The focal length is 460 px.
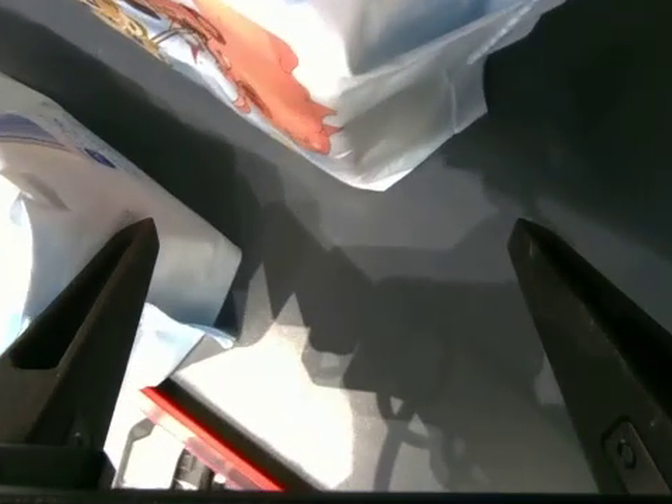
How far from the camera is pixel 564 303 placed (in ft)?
0.34

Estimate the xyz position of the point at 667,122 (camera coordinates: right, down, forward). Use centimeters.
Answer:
(11.2, -4.4, 17.1)

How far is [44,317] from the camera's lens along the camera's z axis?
81 millimetres

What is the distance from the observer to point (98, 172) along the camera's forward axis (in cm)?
11.4

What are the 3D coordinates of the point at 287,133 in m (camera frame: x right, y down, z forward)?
(-0.014, -0.034, 0.135)

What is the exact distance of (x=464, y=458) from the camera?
165 millimetres

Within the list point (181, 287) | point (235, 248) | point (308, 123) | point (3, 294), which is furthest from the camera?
point (235, 248)

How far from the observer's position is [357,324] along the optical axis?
0.575ft

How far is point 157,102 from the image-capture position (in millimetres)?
198

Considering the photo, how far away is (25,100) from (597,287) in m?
0.17

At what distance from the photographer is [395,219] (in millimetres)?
176

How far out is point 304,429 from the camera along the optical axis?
0.18 m

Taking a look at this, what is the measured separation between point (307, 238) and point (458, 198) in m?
0.06

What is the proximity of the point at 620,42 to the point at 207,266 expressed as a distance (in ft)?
0.55

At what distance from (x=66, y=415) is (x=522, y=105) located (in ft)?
0.56

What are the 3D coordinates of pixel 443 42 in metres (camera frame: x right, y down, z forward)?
(0.021, -0.041, 0.093)

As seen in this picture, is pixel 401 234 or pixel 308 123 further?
pixel 401 234

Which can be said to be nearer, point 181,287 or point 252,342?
point 181,287

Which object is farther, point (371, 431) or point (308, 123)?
point (371, 431)

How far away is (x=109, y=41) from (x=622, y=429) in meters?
0.23

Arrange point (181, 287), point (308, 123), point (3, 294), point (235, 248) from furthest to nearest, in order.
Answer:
point (235, 248) → point (181, 287) → point (308, 123) → point (3, 294)

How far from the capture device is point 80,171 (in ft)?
0.35

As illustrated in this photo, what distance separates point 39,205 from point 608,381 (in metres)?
0.11
